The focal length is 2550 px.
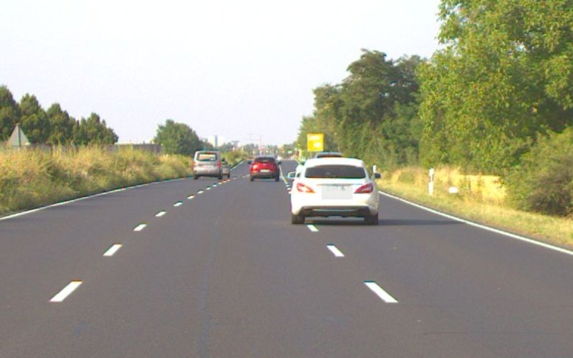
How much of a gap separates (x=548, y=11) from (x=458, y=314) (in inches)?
2140

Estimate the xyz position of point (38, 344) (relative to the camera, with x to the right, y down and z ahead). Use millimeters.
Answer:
(-2016, 1335, 20689)

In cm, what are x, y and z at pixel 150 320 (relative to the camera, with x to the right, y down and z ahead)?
(-125, 130, 2360)

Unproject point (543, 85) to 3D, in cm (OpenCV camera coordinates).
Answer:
(796, -288, 7921)

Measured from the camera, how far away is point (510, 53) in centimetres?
7774

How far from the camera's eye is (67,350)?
19830mm

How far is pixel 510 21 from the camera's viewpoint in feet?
258

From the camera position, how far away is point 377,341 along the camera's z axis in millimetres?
20949

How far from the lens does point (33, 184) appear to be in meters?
71.6

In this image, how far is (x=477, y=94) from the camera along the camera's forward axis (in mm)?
78216

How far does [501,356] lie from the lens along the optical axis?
1941 cm

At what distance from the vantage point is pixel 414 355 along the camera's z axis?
63.7 ft

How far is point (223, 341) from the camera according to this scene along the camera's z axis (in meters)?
20.9
